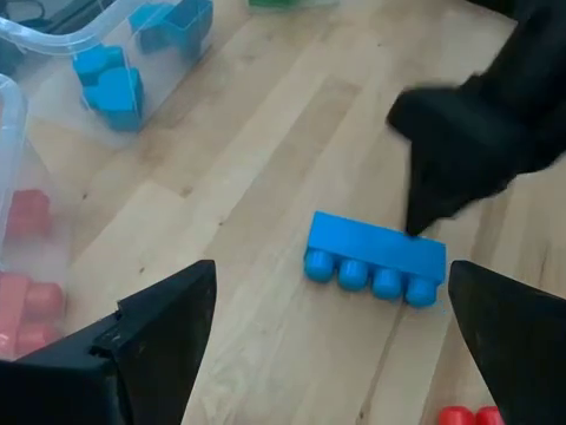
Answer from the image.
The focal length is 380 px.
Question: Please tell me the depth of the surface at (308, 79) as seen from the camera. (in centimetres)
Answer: 49.8 cm

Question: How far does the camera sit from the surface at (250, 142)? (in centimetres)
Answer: 44.2 cm

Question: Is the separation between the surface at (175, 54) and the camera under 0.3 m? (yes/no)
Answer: No

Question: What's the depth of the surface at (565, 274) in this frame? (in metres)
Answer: 0.390 m

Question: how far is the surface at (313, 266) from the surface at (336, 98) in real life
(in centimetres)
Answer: 24.4 cm

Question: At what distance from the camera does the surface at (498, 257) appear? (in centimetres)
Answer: 39.3 cm

